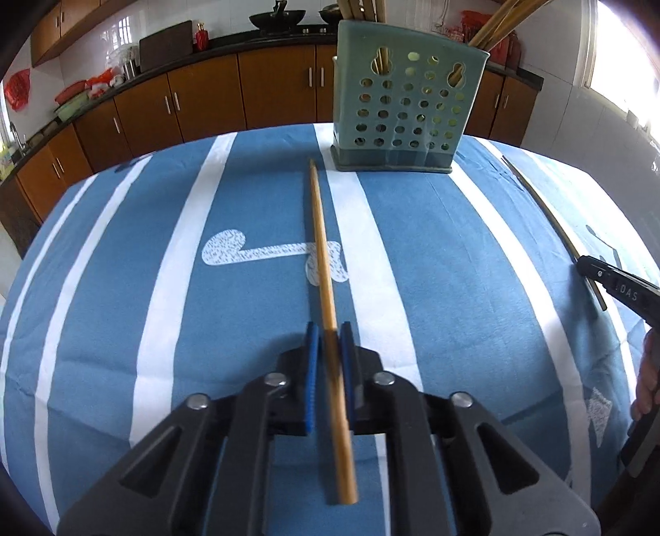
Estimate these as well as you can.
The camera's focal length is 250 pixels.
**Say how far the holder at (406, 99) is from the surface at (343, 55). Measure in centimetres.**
6.6

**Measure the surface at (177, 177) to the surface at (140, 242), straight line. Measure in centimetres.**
9.7

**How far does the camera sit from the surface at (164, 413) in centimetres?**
9.7

